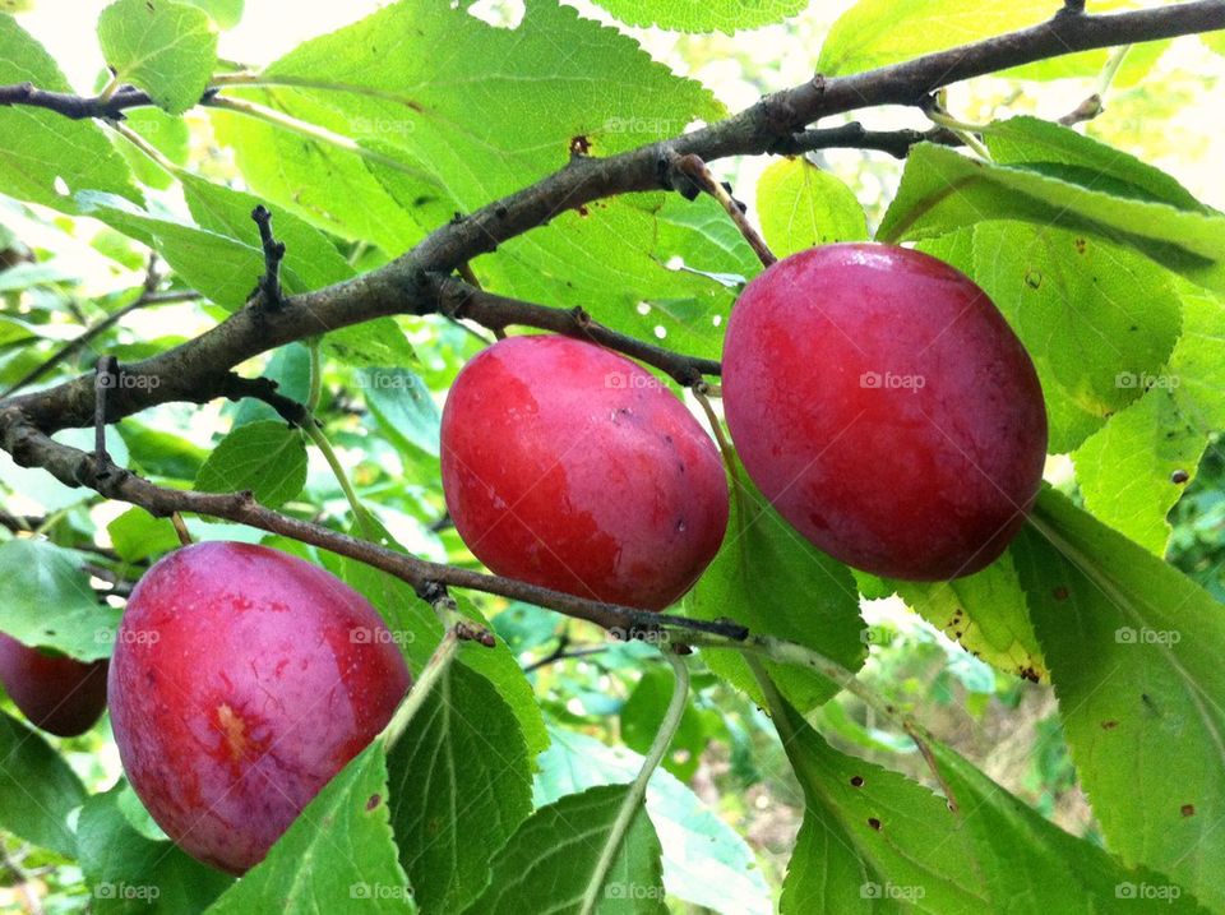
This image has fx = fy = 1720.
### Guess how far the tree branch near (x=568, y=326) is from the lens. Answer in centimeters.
24.5 cm from the camera.

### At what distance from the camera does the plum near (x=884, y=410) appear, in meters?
About 0.206 m.

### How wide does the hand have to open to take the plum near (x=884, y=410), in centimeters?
About 3.6 cm across.

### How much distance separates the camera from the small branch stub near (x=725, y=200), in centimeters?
22.1 cm from the camera.

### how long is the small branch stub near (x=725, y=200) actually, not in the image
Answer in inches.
around 0.7 in

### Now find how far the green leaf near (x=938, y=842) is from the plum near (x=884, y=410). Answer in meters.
Around 0.059 m, point to point.

